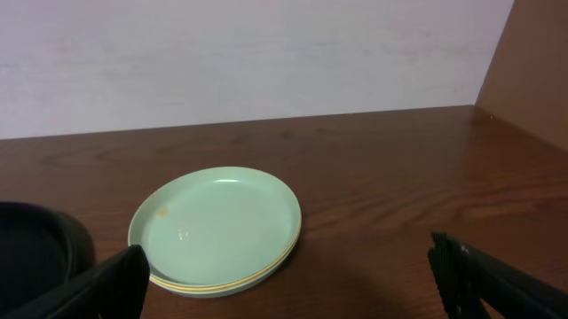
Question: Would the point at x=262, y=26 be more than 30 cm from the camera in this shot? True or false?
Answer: true

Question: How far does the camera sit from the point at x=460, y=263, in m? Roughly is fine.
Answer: about 0.07 m

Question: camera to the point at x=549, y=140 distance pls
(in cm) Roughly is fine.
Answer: about 51 cm

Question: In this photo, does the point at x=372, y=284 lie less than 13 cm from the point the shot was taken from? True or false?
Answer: false

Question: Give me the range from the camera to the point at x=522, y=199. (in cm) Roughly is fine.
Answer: about 38 cm

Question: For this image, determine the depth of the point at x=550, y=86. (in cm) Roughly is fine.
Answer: about 51 cm

